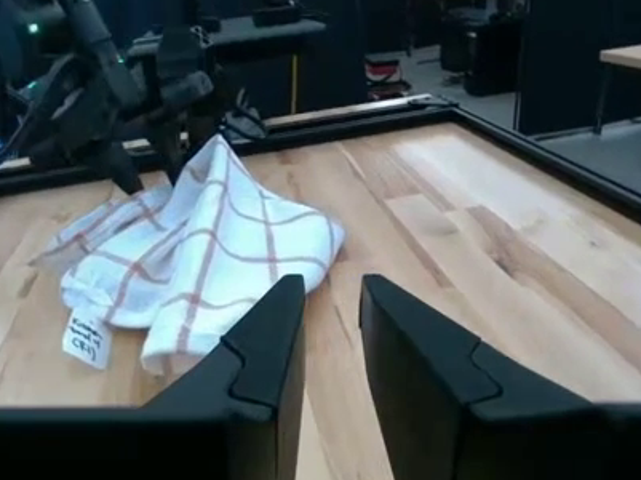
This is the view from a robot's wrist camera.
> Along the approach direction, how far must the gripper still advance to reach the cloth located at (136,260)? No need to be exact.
30 centimetres
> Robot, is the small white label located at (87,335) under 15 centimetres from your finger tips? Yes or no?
No
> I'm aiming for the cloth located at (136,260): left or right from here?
Left
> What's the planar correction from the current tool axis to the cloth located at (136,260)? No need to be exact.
14 centimetres left / 14 centimetres down
